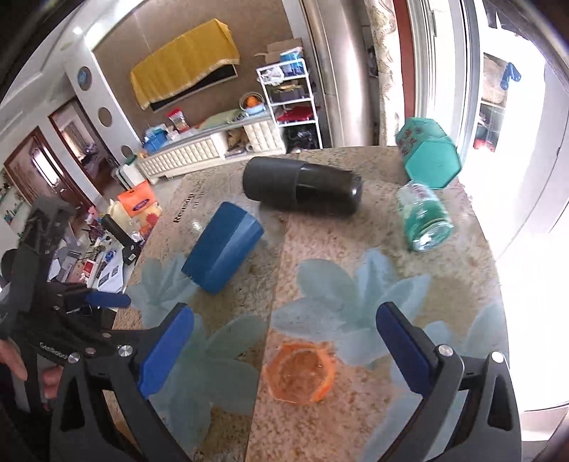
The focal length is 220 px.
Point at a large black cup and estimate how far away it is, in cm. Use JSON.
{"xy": [302, 188], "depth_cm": 29.4}
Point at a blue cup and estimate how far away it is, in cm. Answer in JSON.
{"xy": [222, 247], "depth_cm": 27.2}
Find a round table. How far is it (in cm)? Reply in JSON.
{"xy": [356, 231], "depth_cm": 30.0}
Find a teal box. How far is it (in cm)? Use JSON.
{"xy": [429, 158], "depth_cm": 26.4}
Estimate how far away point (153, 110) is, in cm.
169.1
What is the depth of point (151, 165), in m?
2.050
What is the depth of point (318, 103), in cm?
136.9
